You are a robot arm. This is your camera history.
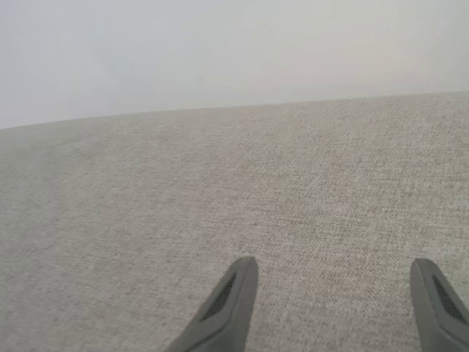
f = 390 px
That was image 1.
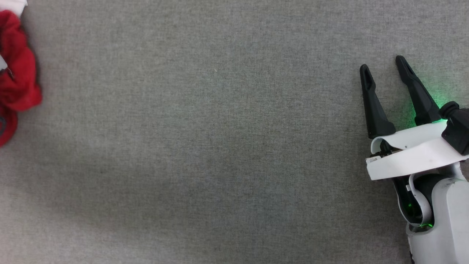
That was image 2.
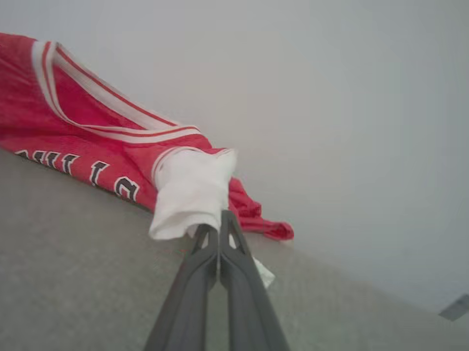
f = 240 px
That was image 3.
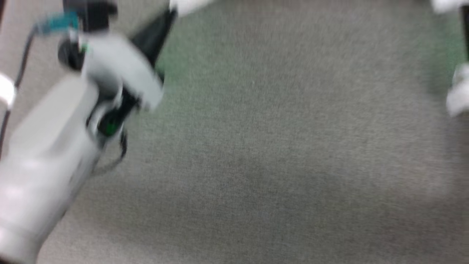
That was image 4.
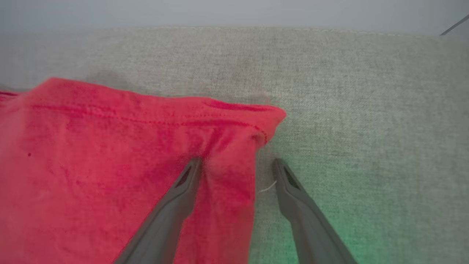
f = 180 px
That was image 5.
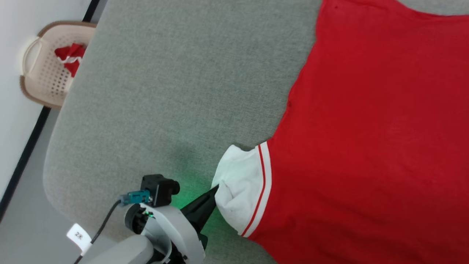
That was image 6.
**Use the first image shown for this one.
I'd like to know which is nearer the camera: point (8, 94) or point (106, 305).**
Point (106, 305).

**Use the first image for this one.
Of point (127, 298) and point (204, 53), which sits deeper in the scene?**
Point (204, 53).

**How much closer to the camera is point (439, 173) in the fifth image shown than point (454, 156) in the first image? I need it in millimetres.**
52 millimetres.

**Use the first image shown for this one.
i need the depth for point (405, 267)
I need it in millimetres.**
104 millimetres.

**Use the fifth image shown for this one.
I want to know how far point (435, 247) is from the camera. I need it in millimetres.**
82 millimetres.

